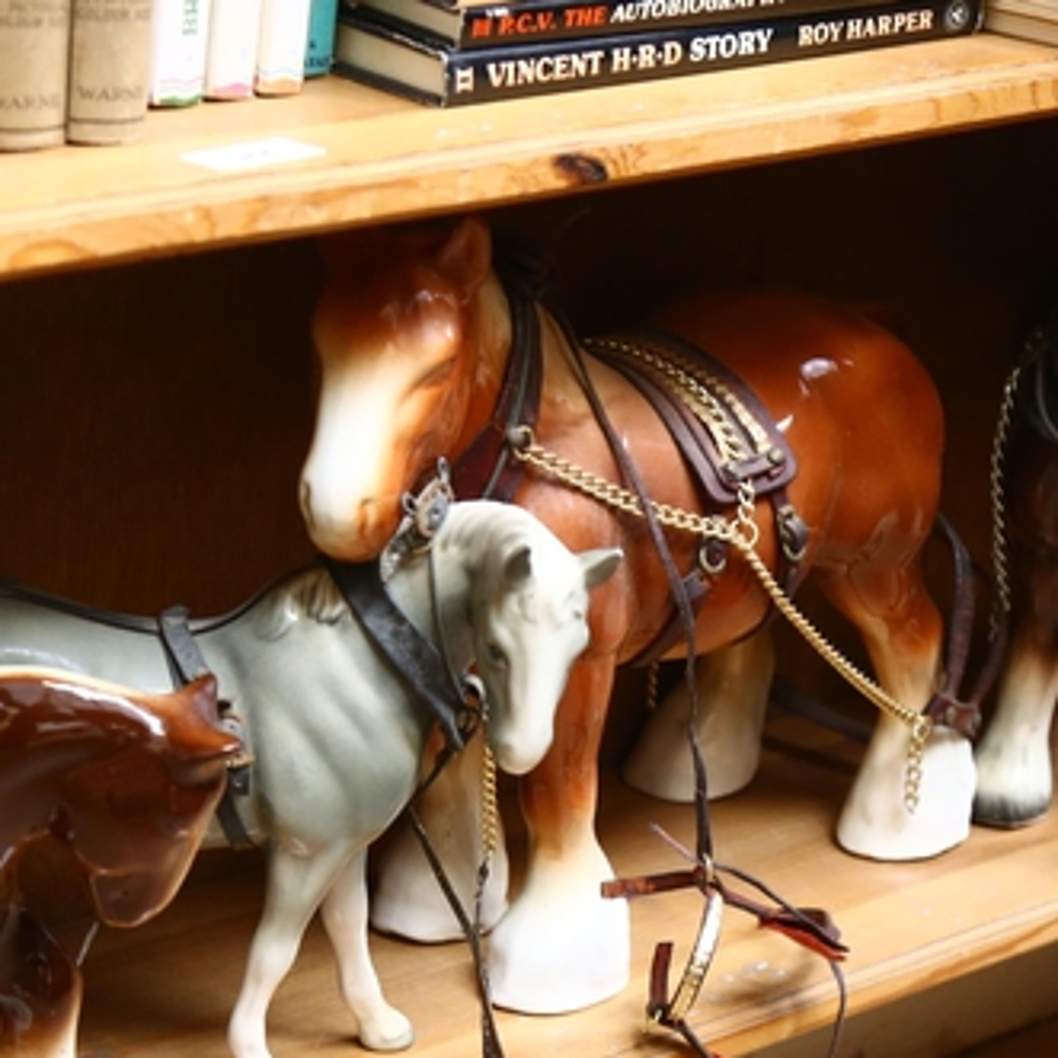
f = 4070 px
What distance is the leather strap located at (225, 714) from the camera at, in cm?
Approximately 140.1 cm.
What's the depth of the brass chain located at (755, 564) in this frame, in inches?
Approximately 59.8 in.
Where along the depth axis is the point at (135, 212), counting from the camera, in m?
Approximately 1.254 m.
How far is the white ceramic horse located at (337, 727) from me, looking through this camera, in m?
Approximately 1.404 m.
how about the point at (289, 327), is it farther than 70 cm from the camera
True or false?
True.
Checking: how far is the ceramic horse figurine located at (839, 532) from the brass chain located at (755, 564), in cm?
Approximately 7.1 cm.
